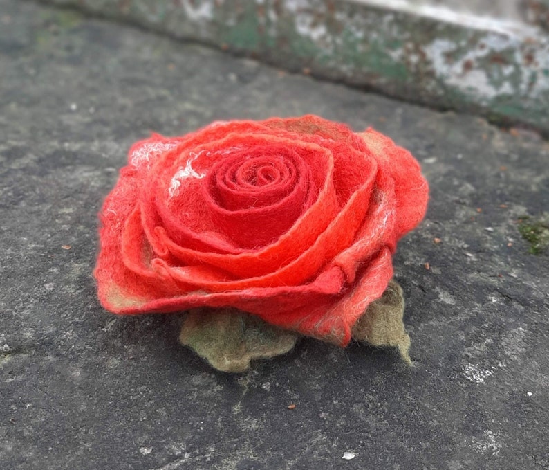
Can you estimate how wide the rose center swirl actually is?
A: 3.5 centimeters
B: 5.9 centimeters
A
Say how far the rose center swirl at (256, 195) is from the outer petal at (401, 178).
A: 2.8 centimeters
B: 5.6 centimeters
C: 11.2 centimeters
D: 1.4 centimeters
B
